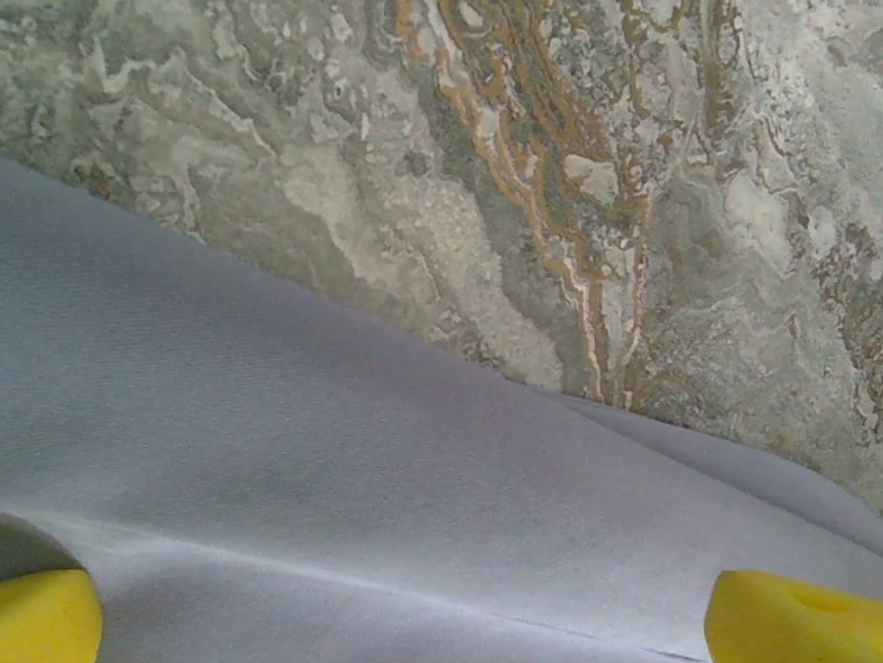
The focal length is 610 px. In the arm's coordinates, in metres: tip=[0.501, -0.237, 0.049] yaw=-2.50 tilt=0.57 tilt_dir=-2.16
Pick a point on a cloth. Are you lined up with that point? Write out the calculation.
Cloth: at (350, 538)
Spot straight below the gripper: (355, 559)
Gap right in the image ≈ -0.001 m
Gap up in the image ≈ 0.004 m
Image right, in the arm's axes = (cos(yaw), sin(yaw)) = (cos(-2.50), sin(-2.50)) = (-0.801, -0.598)
Image up, in the arm's axes = (-sin(yaw), cos(yaw)) = (0.598, -0.801)
Move = gap right × image right + gap up × image up = -0.001 × (-0.801, -0.598) + 0.004 × (0.598, -0.801) = (0.003, -0.003) m
Goal = tip + move = (0.501, -0.237) + (0.003, -0.003) = (0.504, -0.240) m
Length of the move = √(0.003² + (-0.003)²) = 0.004 m
Lined up (within 0.02 m)? 0.004 < 0.02, so yes
